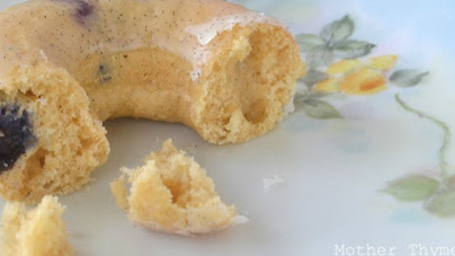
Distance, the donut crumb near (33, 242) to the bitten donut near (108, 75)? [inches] 2.2 in
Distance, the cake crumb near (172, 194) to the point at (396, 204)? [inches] 1.7 in
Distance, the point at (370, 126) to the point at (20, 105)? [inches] 2.9 in
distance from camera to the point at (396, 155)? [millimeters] 278 mm
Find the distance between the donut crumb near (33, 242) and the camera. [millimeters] 243 mm
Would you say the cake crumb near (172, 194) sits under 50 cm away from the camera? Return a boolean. True
